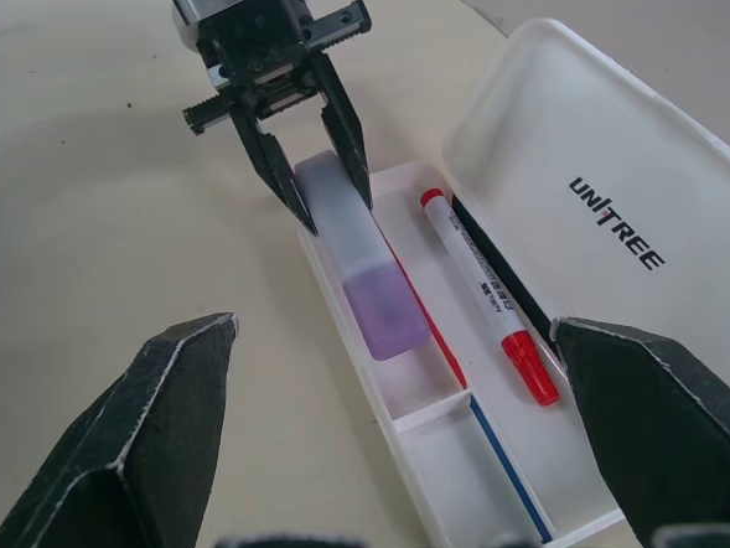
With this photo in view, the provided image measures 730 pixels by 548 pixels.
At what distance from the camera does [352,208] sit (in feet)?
0.750

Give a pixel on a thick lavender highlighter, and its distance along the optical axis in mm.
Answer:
[362,267], 211 mm

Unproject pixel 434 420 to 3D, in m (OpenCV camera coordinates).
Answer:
(0.029, 0.062, 0.204)

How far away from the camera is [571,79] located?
21.6cm

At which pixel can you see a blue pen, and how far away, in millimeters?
[506,464], 188 millimeters

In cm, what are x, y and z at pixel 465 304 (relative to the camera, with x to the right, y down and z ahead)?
(4.8, 1.5, 23.6)

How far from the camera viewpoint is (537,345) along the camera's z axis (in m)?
0.219

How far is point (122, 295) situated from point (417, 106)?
21.9cm

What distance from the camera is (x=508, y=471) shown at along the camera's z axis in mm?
188

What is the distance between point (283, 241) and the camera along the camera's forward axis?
0.879 feet

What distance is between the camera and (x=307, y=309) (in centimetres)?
24.2

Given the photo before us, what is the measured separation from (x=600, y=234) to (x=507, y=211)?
5.1cm

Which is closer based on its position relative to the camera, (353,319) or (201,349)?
(201,349)

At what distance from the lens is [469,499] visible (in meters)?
0.187

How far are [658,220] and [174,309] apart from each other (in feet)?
0.723

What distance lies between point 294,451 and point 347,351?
51 mm

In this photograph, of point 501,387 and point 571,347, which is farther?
point 501,387

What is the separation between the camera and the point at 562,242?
222 millimetres

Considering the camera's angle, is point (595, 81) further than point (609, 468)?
Yes
